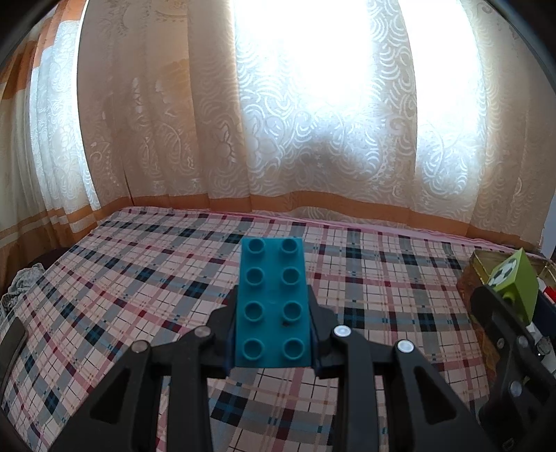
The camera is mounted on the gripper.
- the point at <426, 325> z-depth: 16 centimeters
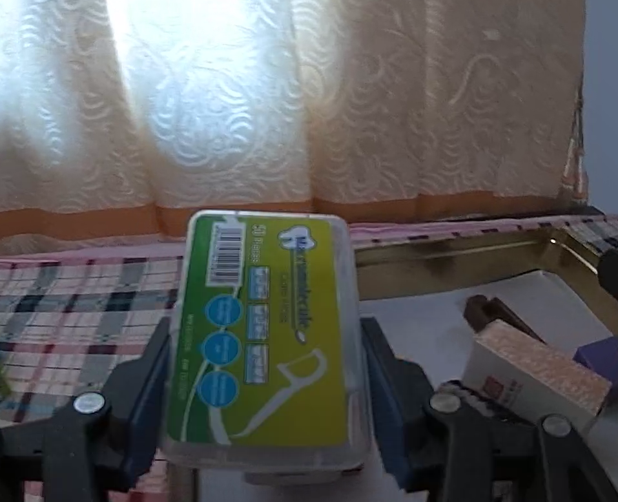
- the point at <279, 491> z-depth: 15 centimeters
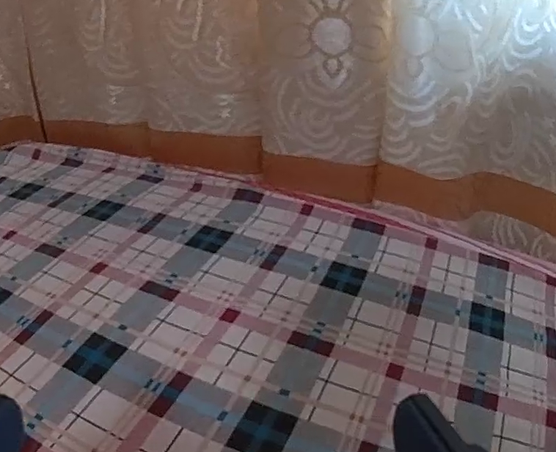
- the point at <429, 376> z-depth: 19 centimeters
